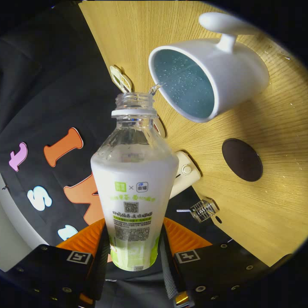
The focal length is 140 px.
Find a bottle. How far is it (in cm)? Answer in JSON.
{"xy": [134, 184], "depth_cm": 7.6}
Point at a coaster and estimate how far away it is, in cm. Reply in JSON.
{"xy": [242, 160], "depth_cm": 21.9}
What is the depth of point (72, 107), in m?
0.80
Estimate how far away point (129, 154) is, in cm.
7.9
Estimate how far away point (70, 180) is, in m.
0.79
